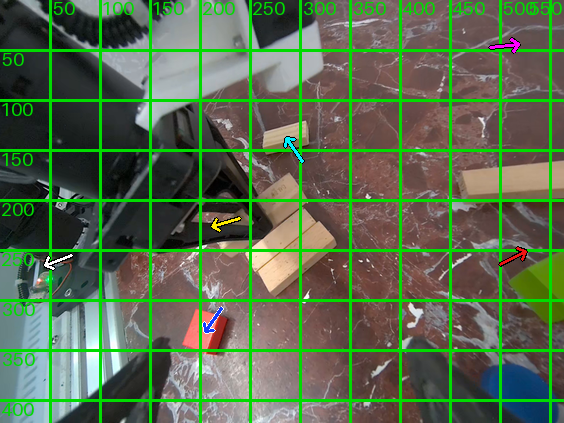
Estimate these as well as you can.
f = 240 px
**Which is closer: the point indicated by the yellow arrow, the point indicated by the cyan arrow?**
The point indicated by the yellow arrow.

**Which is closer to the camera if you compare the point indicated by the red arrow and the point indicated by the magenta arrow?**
The point indicated by the red arrow.

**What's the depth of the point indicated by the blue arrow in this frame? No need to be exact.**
Roughly 22 centimetres.

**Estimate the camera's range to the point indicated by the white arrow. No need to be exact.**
Roughly 37 centimetres.

